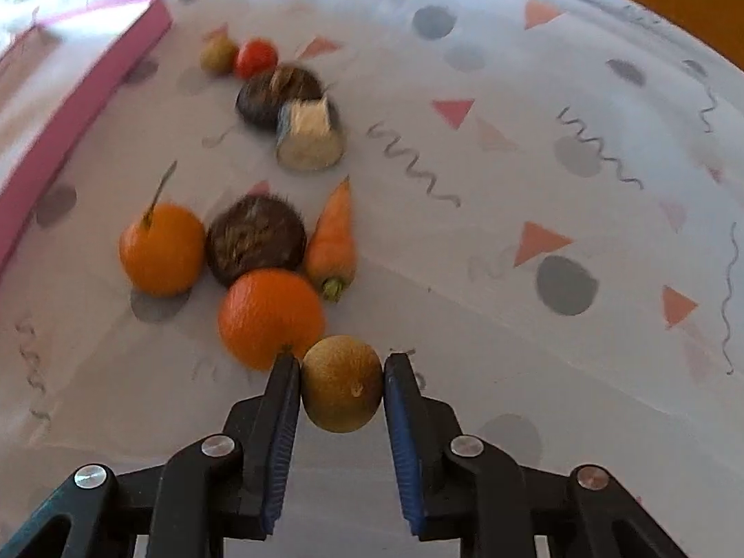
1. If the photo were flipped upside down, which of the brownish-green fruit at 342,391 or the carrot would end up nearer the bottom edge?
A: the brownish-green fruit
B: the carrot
B
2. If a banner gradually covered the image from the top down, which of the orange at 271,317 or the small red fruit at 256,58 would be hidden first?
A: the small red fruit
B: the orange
A
